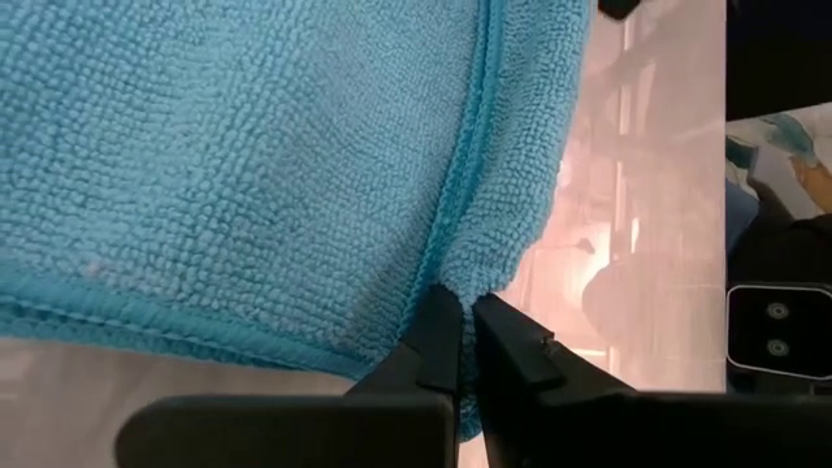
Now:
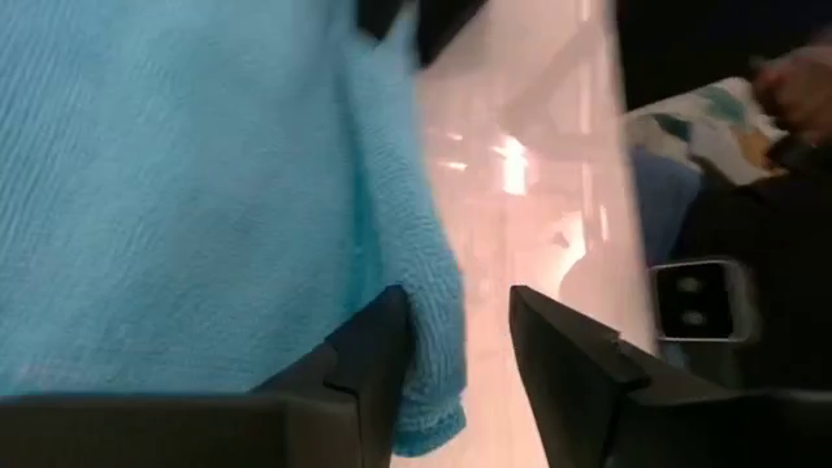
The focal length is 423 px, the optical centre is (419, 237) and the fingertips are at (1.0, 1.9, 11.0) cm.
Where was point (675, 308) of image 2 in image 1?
[757, 335]
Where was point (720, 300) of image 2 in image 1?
[813, 332]
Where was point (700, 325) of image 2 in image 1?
[782, 356]
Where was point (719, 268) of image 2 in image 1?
[822, 297]
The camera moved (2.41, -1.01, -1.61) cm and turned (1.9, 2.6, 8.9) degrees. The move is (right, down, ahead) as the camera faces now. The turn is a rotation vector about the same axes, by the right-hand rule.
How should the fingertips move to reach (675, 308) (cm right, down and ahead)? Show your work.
In image 1: (757, 335)
Lens distortion: small
Without the rotation = (757, 335) rotated by (-1.9, -2.6, -8.9) degrees = (740, 295)
Disparity in x = 740 - 675 = 65 px
Pixels from centre = 740 - 419 = 321 px
Depth = (focal length * move right - pixels from centre * move ahead) / disparity = (423 * 2.41 - 321 * (-1.61)) / 65 = (1019.43 - (-516.81)) / 65 = 1536.24 / 65 = 23.6 cm
Right of the camera ≈ 14.4 cm
Down from the camera ≈ 4.0 cm
From the fingertips = (right, down, depth) - fingertips = (14.4, 4.0, 23.6) - (1.0, 1.9, 11.0) = (13.4, 2.1, 12.6) cm
Would the fingertips close on that exact spot? no
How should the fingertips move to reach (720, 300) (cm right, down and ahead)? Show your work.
In image 1: (813, 332)
Lens distortion: small
Without the rotation = (813, 332) rotated by (-1.9, -2.6, -8.9) degrees = (791, 284)
Disparity in x = 791 - 720 = 71 px
Pixels from centre = 791 - 419 = 372 px
Depth = (focal length * move right - pixels from centre * move ahead) / disparity = (423 * 2.41 - 372 * (-1.61)) / 71 = (1019.43 - (-598.92)) / 71 = 1618.35 / 71 = 22.8 cm
Right of the camera ≈ 16.5 cm
Down from the camera ≈ 3.5 cm
From the fingertips = (right, down, depth) - fingertips = (16.5, 3.5, 22.8) - (1.0, 1.9, 11.0) = (15.5, 1.6, 11.8) cm
Would the fingertips close on that exact spot? no
